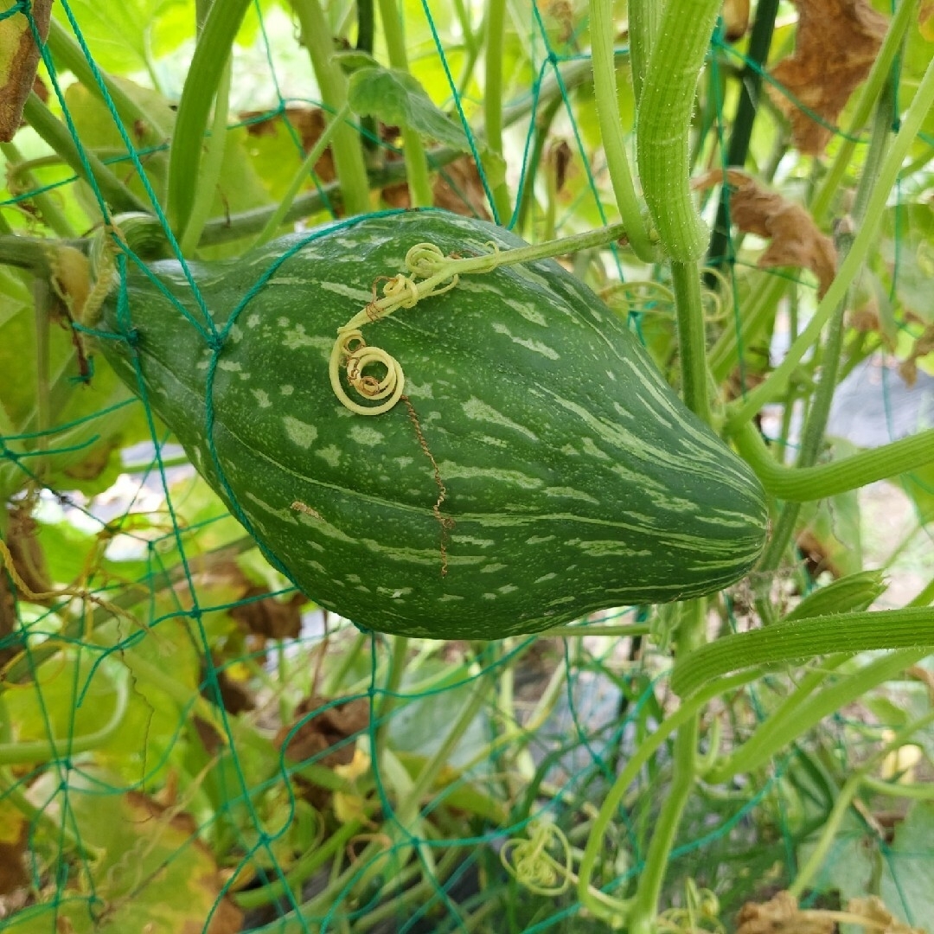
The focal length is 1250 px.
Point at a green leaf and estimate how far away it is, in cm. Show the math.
Pixel: (401, 105)
Opposite edges: (350, 77), (469, 144)
Size in the image = √((469 - 350)² + (144 - 77)²) = 137 px
Real size ≈ 5.2 cm
Distance = focal length · real size / size in the image = 1250 · 5.2 / 137 = 47.4 cm
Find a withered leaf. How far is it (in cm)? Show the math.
Pixel: (777, 225)
Opposite edges: (711, 171), (834, 273)
Size in the image = √((834 - 711)² + (273 - 171)²) = 160 px
Real size ≈ 7.0 cm
Distance = focal length · real size / size in the image = 1250 · 7.0 / 160 = 54.7 cm
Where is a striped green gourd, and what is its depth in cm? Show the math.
Pixel: (463, 431)
Opposite edges: (103, 310), (757, 552)
Size in the image = √((757 - 103)² + (552 - 310)²) = 697 px
Real size ≈ 23.4 cm
Distance = focal length · real size / size in the image = 1250 · 23.4 / 697 = 42.0 cm
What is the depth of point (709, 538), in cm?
42.2
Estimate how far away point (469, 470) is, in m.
0.40
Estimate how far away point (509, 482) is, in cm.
40.6
